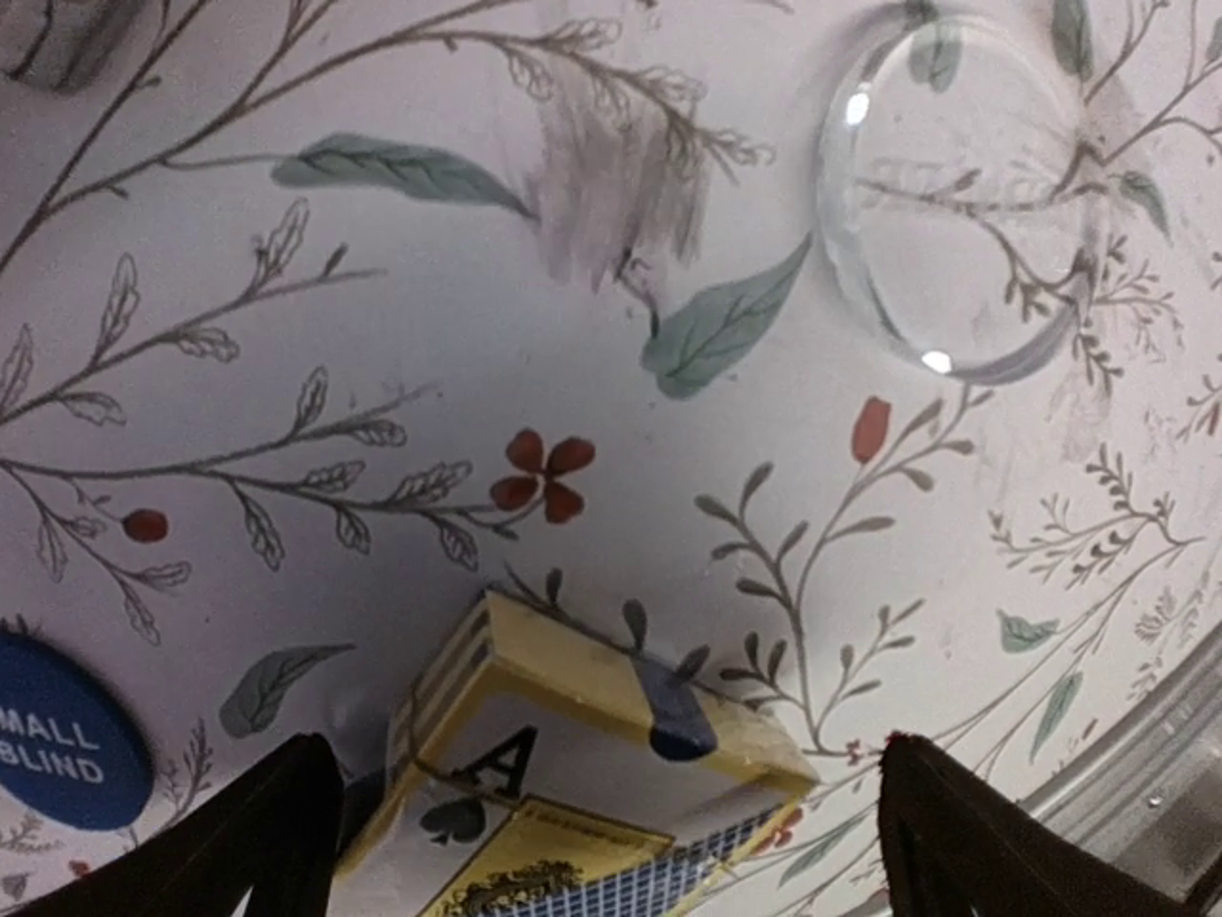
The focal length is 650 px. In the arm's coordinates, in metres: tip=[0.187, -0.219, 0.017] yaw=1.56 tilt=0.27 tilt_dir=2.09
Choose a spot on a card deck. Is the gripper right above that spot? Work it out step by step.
Card deck: at (573, 765)
Where the gripper would land: (608, 779)
Offset right in the image ≈ -0.006 m
Offset up in the image ≈ 0.010 m
Image right, in the arm's axes = (cos(yaw), sin(yaw)) = (cos(1.56), sin(1.56)) = (0.011, 1.000)
Image up, in the arm's axes = (-sin(yaw), cos(yaw)) = (-1.000, 0.011)
Move = offset right × image right + offset up × image up = -0.006 × (0.011, 1.000) + 0.010 × (-1.000, 0.011) = (-0.010, -0.006) m
Target = tip + move = (0.187, -0.219) + (-0.010, -0.006) = (0.177, -0.225) m
Length of the move = √((-0.010)² + (-0.006)²) = 0.012 m
Lined up (within 0.02 m)? 0.012 < 0.02, so yes
